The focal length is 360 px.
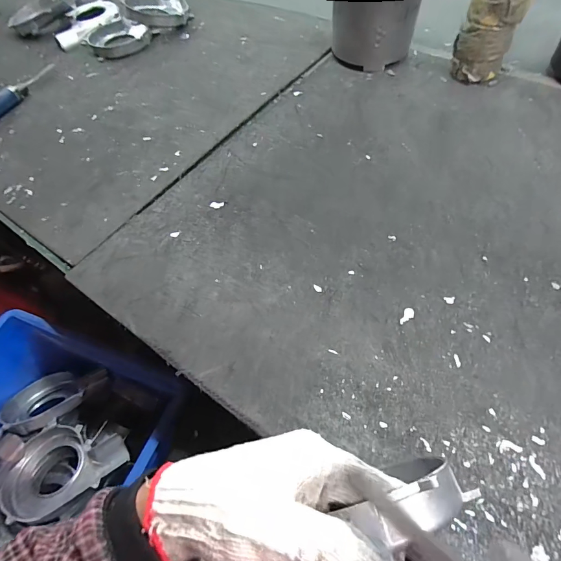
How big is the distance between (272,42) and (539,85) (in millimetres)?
559

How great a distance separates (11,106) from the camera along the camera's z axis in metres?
0.79

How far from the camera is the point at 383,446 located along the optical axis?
1.200 feet

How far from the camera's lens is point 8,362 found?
0.71 m

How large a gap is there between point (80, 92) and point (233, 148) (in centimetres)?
44.7

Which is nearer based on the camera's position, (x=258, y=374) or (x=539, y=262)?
(x=258, y=374)

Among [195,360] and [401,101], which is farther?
[401,101]

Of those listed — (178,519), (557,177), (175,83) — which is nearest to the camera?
(178,519)

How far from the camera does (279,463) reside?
226 mm

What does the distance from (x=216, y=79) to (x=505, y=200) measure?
61.6cm

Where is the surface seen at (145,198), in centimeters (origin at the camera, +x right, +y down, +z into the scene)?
(-21.9, -13.3, 58.7)

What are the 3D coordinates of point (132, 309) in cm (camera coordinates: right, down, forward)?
(-19.2, 3.7, 47.0)

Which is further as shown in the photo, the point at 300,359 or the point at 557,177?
the point at 557,177

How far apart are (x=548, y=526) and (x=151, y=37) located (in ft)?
3.77

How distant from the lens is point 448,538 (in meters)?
0.32

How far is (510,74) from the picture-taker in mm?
713

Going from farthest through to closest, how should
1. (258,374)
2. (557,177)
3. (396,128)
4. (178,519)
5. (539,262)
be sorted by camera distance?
(396,128)
(557,177)
(539,262)
(258,374)
(178,519)

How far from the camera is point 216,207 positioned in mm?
563

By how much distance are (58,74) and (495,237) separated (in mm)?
994

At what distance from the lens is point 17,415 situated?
70.4 centimetres

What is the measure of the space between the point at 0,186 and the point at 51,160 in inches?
3.72

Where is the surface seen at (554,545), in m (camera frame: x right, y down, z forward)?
(0.239, 0.232, 0.317)

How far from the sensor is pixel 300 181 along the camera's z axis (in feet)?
1.92
